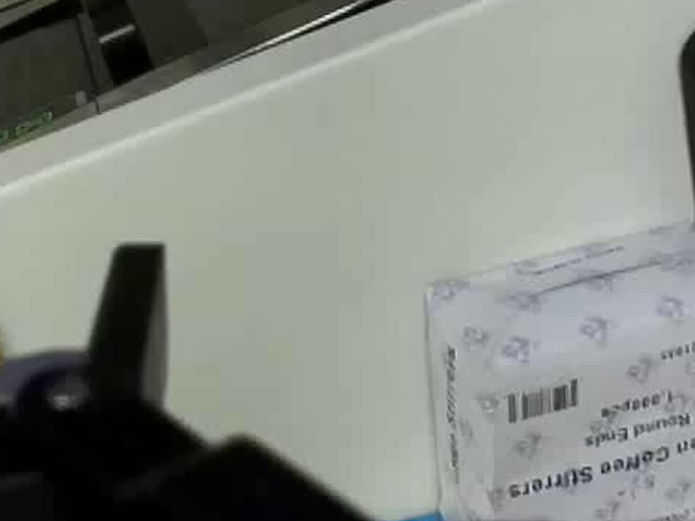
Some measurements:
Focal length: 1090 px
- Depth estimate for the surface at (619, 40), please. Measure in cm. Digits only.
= 35.7
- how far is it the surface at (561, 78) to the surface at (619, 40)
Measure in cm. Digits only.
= 2.2
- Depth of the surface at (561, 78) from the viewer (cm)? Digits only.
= 35.8
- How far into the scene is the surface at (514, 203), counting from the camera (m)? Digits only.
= 0.376
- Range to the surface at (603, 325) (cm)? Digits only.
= 36.0
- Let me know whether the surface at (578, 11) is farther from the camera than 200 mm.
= Yes.
